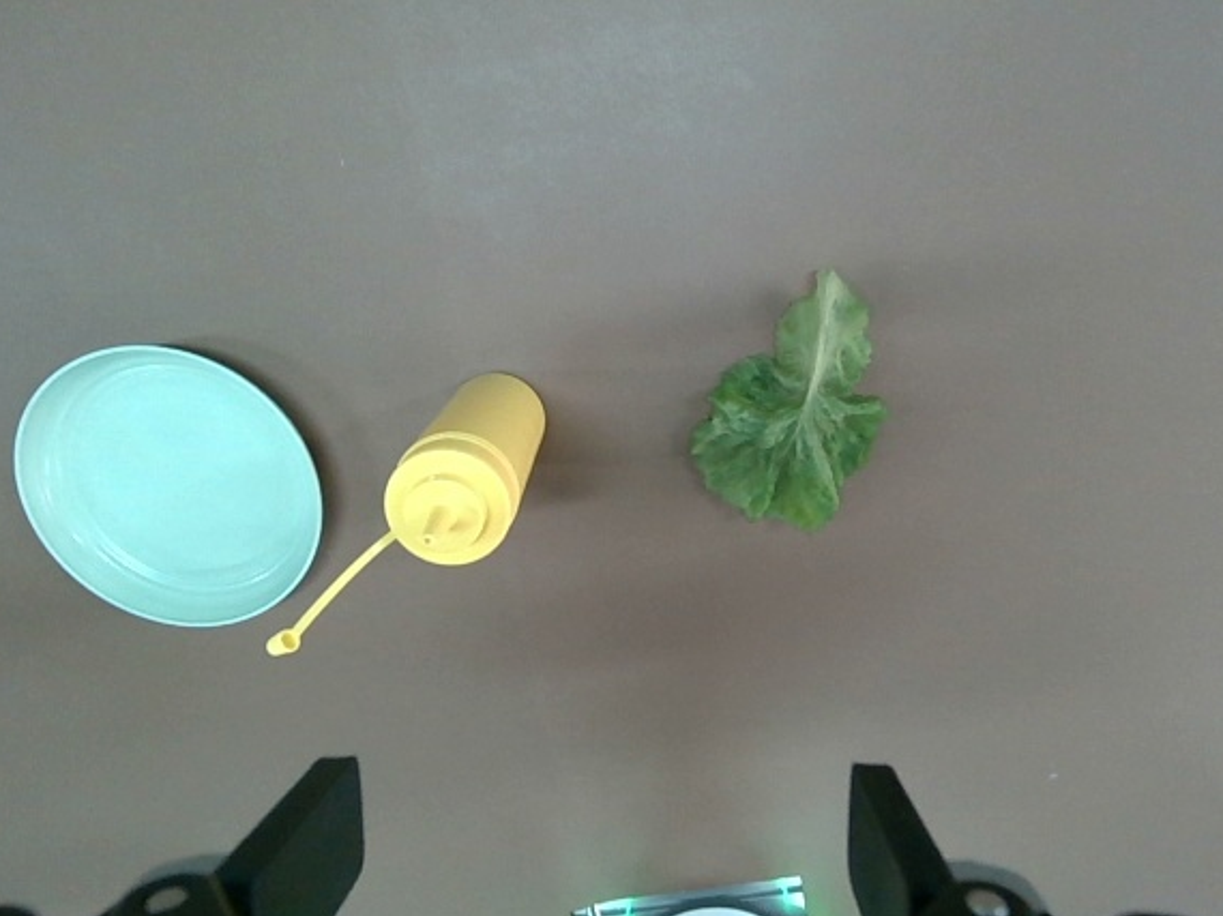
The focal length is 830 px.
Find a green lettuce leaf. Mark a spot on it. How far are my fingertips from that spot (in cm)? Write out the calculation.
Where the fingertips would meet: at (613, 784), depth ≈ 16.4 cm
Green lettuce leaf: at (797, 421), depth ≈ 54.2 cm
Ahead = object depth − fingertip depth = 54.2 − 16.4 = 37.8 cm
Right of the fingertips ≈ 9.5 cm
Down from the fingertips ≈ -9.9 cm
Distance = √(ahead² + right² + down²) = √(37.8² + 9.5² + (-9.9)²) = 40.2 cm
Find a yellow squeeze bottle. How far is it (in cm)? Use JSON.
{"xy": [468, 468], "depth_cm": 39.7}
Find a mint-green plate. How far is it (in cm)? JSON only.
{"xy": [166, 483], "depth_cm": 56.2}
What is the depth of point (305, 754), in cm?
64.6
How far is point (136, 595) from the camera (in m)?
0.58
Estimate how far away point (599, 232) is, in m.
0.52
